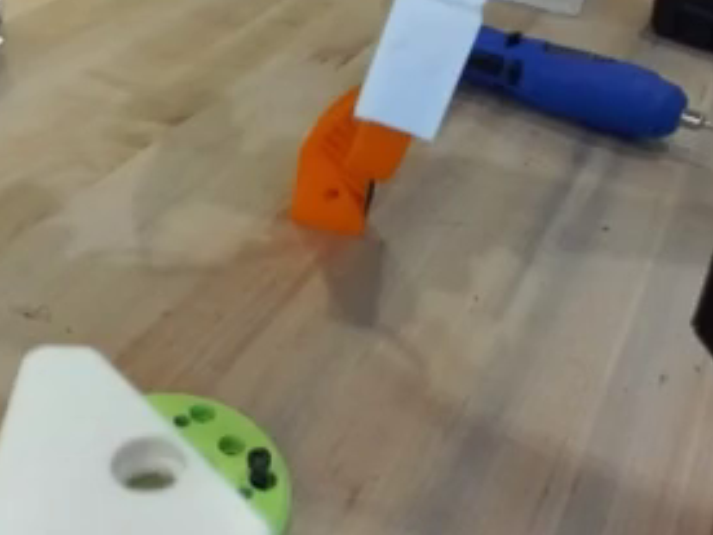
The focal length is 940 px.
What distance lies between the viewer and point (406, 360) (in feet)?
1.38

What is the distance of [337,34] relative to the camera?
27.47 inches

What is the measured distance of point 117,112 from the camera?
1.860 ft

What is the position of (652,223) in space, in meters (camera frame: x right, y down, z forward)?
(0.163, -0.025, 0.540)

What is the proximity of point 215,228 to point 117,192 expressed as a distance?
0.06 meters

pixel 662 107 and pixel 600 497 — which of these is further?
pixel 662 107

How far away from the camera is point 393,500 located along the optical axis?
0.36 meters

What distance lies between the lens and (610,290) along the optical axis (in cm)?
48.5

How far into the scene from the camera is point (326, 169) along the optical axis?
46.4cm

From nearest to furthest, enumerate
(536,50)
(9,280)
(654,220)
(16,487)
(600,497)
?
(16,487)
(600,497)
(9,280)
(654,220)
(536,50)

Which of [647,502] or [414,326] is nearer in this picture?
[647,502]

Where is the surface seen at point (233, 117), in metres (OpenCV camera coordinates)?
(-0.077, -0.093, 0.579)

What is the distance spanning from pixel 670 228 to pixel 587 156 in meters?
0.08

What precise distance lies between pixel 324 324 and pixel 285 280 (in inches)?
1.36

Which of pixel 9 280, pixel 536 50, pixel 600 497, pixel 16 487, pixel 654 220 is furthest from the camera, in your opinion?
pixel 536 50

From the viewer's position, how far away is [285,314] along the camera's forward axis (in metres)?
0.44

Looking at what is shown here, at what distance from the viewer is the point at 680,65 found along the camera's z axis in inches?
28.49

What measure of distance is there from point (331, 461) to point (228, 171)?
8.42 inches

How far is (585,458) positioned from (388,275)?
13.2 centimetres

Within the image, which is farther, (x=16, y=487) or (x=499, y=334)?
(x=499, y=334)

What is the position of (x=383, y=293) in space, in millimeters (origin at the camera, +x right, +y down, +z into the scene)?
(12, 12, 458)

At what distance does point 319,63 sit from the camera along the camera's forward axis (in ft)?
2.14

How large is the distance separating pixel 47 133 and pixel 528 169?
287 millimetres
